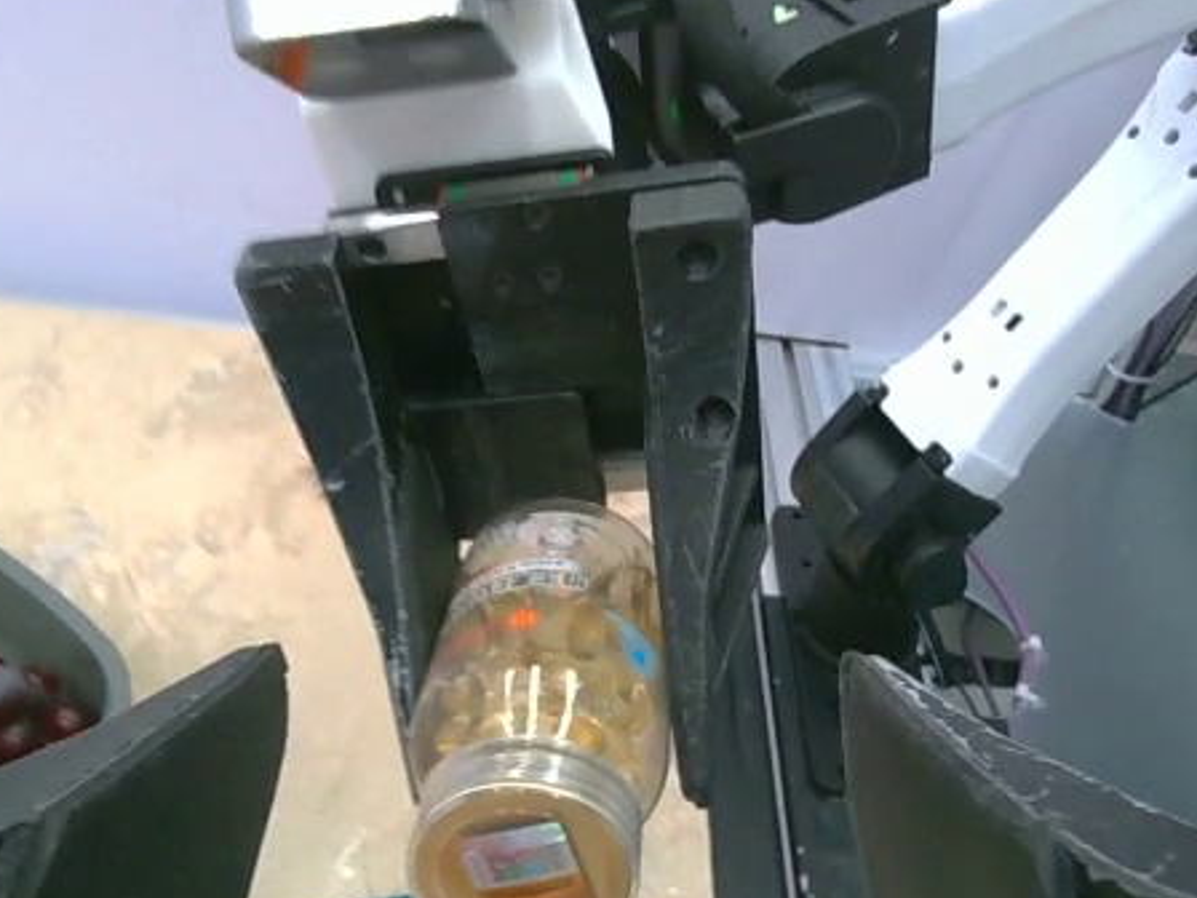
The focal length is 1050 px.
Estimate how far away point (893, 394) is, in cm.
47.7
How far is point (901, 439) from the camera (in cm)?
47.3
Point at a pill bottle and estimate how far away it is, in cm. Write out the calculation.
Location: (538, 722)
Opposite edges: (412, 726), (666, 726)
Span in pixels = 666 - 412 = 254 px
Actual span ≈ 4.8 cm
Depth = focal length * actual span / span in pixels = 1050 * 4.8 / 254 = 19.8 cm
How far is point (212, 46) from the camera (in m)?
0.647
